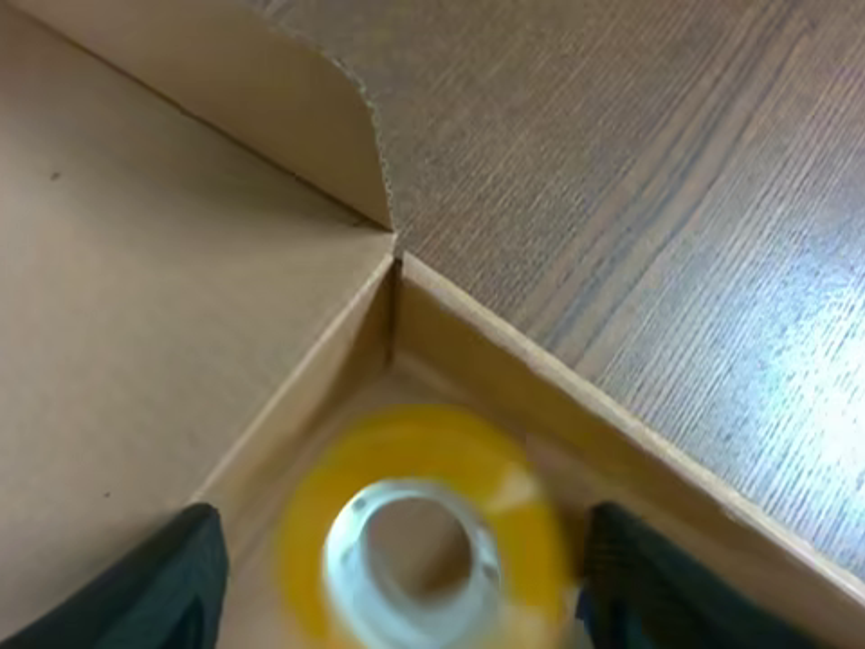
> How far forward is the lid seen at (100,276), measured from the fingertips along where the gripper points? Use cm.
3.3 cm.
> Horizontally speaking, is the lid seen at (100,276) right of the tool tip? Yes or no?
No.
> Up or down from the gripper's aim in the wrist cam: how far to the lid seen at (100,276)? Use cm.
Up by 3.2 cm.
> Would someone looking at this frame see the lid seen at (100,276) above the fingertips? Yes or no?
Yes.
